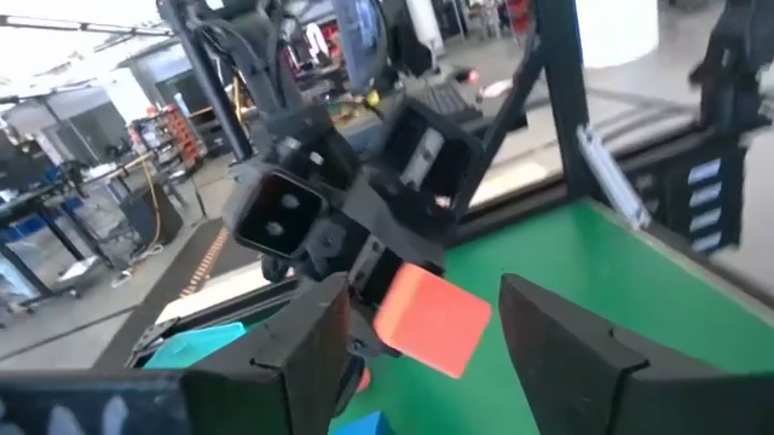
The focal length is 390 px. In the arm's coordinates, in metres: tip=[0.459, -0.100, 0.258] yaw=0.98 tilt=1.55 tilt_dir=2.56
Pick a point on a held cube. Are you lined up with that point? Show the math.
Held cube: pixel (432, 319)
Spot straight below the gripper: below the image
Offset right in the image ≈ -0.004 m
Offset up in the image ≈ 0.020 m
Image right, in the arm's axes = (cos(yaw), sin(yaw)) = (cos(0.98), sin(0.98)) = (0.557, 0.830)
Image up, in the arm's axes = (-sin(yaw), cos(yaw)) = (-0.830, 0.557)
Move = offset right * image right + offset up * image up = -0.004 * (0.557, 0.830) + 0.020 * (-0.830, 0.557) = (-0.019, 0.008) m
New position = tip + move = (0.459, -0.100) + (-0.019, 0.008) = (0.440, -0.092) m
Distance to move = sqrt((-0.019)^2 + 0.008^2) = 0.021 m
Lined up (within 0.02 m)? 0.021 >= 0.02, so no
